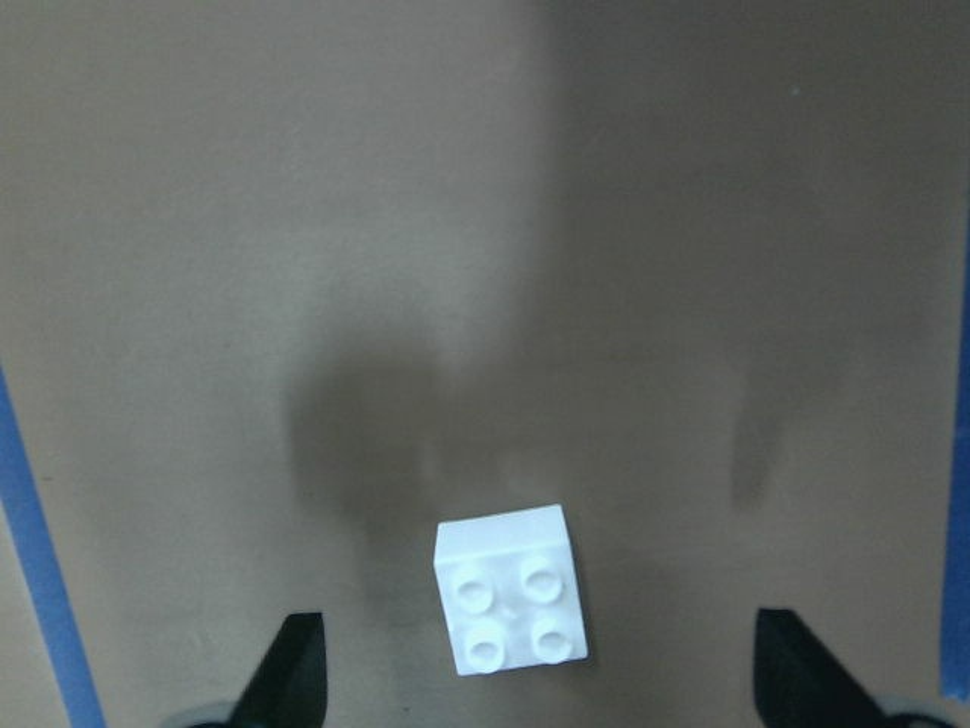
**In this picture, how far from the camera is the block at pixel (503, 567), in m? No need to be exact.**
Approx. 0.16 metres.

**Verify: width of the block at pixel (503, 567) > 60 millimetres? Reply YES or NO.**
NO.

